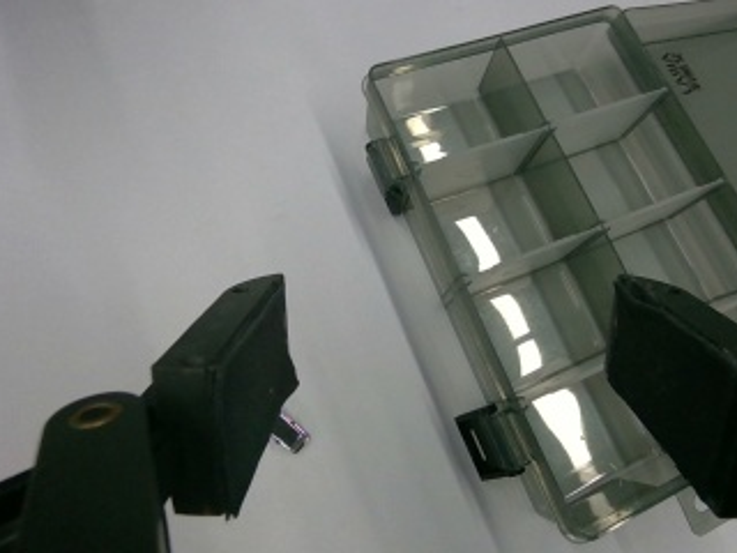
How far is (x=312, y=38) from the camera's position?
10.27 inches

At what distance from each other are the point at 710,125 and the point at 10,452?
1.156ft

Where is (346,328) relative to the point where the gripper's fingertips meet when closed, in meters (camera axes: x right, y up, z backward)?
(-0.026, -0.014, -0.106)

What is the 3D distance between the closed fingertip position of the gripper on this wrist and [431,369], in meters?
0.109

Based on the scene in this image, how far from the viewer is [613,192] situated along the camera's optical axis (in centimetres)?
24.5

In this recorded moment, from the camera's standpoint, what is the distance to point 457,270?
0.613 ft

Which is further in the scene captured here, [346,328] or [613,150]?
[613,150]

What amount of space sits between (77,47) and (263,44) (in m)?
0.088

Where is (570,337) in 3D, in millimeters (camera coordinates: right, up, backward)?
(92, -28, -222)

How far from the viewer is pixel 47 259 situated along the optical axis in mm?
218

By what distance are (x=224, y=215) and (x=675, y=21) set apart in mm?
260

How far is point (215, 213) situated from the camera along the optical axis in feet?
0.752

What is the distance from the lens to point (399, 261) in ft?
0.749

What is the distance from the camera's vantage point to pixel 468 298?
184 mm

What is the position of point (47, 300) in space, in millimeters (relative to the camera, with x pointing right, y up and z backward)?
(-131, -10, -213)

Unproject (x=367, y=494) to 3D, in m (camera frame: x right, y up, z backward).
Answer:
(0.000, -0.087, -0.199)

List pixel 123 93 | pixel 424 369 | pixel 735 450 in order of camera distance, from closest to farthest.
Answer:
pixel 735 450, pixel 424 369, pixel 123 93

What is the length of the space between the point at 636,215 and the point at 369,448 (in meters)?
0.146

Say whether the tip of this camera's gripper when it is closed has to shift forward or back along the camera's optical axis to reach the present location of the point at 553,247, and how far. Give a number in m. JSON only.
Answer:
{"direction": "forward", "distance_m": 0.081}

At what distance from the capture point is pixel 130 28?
0.835 feet

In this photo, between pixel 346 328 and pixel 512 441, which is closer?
pixel 512 441

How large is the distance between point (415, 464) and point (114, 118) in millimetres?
207

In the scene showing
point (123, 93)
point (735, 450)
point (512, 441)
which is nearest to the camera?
point (735, 450)

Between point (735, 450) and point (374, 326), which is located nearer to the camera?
point (735, 450)

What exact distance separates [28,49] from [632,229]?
29.8cm

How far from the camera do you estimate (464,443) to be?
206 millimetres

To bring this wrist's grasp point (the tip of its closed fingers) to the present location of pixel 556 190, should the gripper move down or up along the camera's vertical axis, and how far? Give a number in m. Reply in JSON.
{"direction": "up", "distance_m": 0.047}
